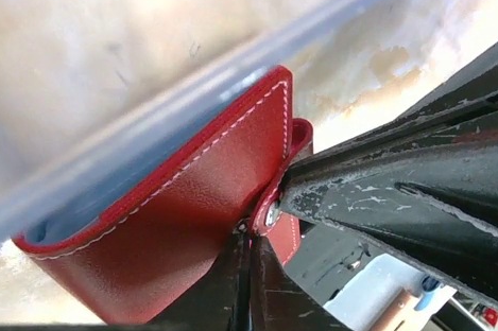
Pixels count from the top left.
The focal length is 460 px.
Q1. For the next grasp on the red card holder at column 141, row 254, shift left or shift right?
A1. left

